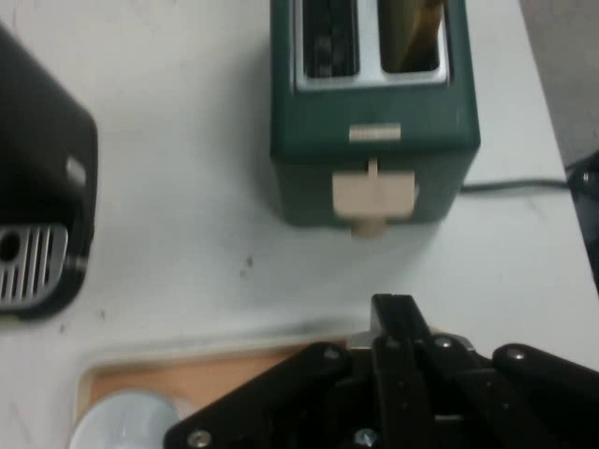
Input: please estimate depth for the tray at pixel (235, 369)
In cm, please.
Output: 46.5 cm
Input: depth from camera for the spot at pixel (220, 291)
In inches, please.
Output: 19.1 in
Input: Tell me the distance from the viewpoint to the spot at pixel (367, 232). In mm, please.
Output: 472 mm
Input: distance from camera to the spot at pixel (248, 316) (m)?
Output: 0.478 m
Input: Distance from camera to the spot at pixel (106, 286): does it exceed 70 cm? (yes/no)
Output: no
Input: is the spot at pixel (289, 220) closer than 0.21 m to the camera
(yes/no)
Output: no
